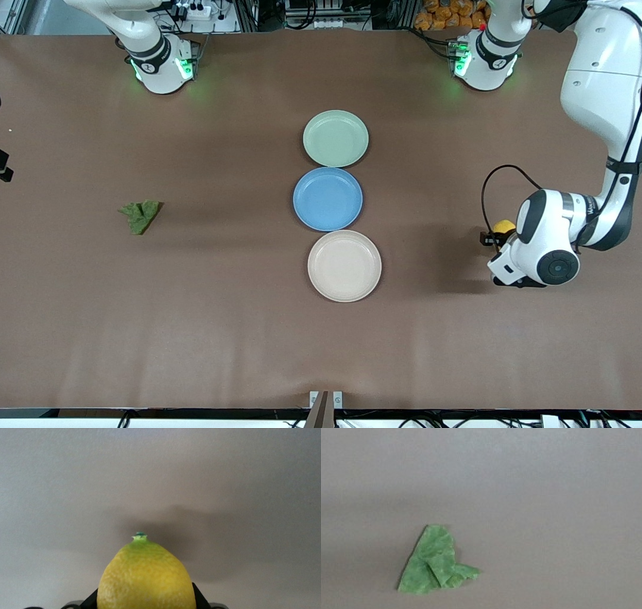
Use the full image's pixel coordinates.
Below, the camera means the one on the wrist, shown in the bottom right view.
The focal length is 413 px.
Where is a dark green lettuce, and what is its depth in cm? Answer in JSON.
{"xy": [435, 563], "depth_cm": 61.6}
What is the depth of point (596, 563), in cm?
63.8
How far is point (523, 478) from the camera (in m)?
0.623
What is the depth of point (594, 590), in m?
0.641
